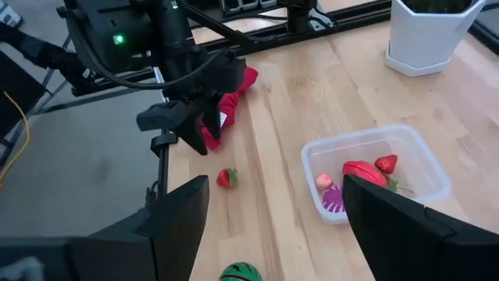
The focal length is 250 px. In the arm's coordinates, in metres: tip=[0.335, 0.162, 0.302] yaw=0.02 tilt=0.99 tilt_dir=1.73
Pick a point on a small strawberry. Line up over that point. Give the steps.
Small strawberry: pixel (324, 179)
Going straight down, the gripper lands at: (303, 279)
Error right in the image ≈ 0.051 m
Error up in the image ≈ 0.139 m
Image right, in the arm's axes = (cos(yaw), sin(yaw)) = (cos(0.02), sin(0.02)) = (1.000, 0.020)
Image up, in the arm's axes = (-sin(yaw), cos(yaw)) = (-0.020, 1.000)
Move = error right · image right + error up · image up = 0.051 · (1.000, 0.020) + 0.139 · (-0.020, 1.000) = (0.048, 0.140) m
Goal = tip + move = (0.335, 0.162) + (0.048, 0.140) = (0.383, 0.302) m
Length of the move = √(0.048² + 0.140²) = 0.148 m
Lined up already (within 0.02 m)? 0.148 ≥ 0.02, so no
